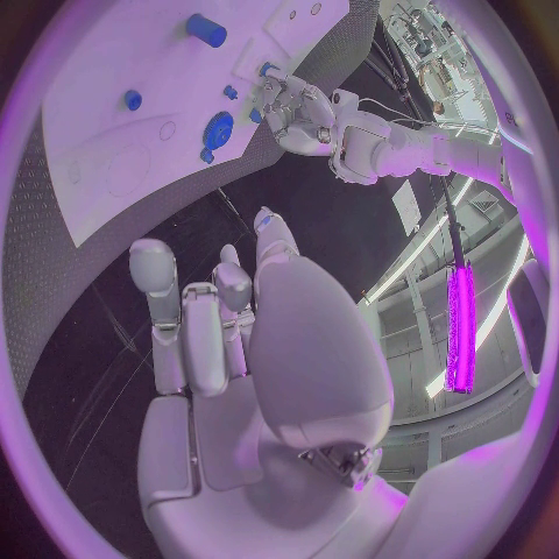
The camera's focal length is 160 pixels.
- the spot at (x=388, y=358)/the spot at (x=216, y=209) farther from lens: spot at (x=388, y=358)
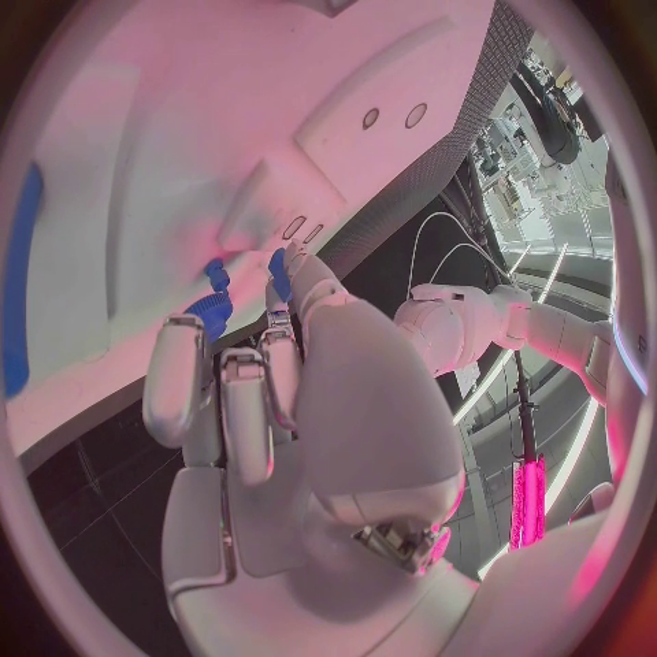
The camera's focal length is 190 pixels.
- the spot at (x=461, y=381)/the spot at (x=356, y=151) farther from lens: spot at (x=461, y=381)
